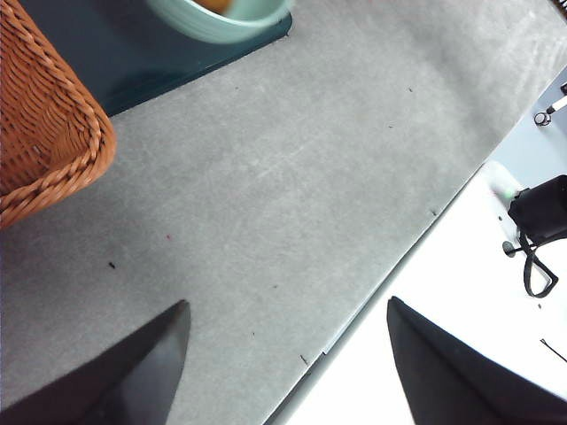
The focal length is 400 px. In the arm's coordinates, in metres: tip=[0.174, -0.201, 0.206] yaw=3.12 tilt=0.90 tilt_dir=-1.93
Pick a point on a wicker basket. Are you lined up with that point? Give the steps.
Wicker basket: at (58, 141)
Where the gripper would land, going straight down: (189, 371)
Gap right in the picture ≈ -0.106 m
Gap up in the picture ≈ 0.133 m
Picture right, in the arm's axes = (cos(yaw), sin(yaw)) = (cos(3.12), sin(3.12)) = (-1.000, 0.022)
Picture up, in the arm's axes = (-sin(yaw), cos(yaw)) = (-0.022, -1.000)
Move = gap right × picture right + gap up × picture up = -0.106 × (-1.000, 0.022) + 0.133 × (-0.022, -1.000) = (0.103, -0.135) m
Goal = tip + move = (0.174, -0.201) + (0.103, -0.135) = (0.277, -0.336) m
Length of the move = √(0.103² + (-0.135)²) = 0.170 m
Lined up (within 0.02 m)? 0.170 ≥ 0.02, so no
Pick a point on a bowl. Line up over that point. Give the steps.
Bowl: at (246, 18)
Where the gripper would land, going straight down: (189, 371)
Gap right in the picture ≈ 0.006 m
Gap up in the picture ≈ 0.268 m
Picture right, in the arm's axes = (cos(yaw), sin(yaw)) = (cos(3.12), sin(3.12)) = (-1.000, 0.022)
Picture up, in the arm's axes = (-sin(yaw), cos(yaw)) = (-0.022, -1.000)
Move = gap right × picture right + gap up × picture up = 0.006 × (-1.000, 0.022) + 0.268 × (-0.022, -1.000) = (-0.012, -0.268) m
Goal = tip + move = (0.174, -0.201) + (-0.012, -0.268) = (0.162, -0.469) m
Length of the move = √((-0.012)² + (-0.268)²) = 0.268 m
Lined up to begin with (within 0.02 m)? 0.268 ≥ 0.02, so no
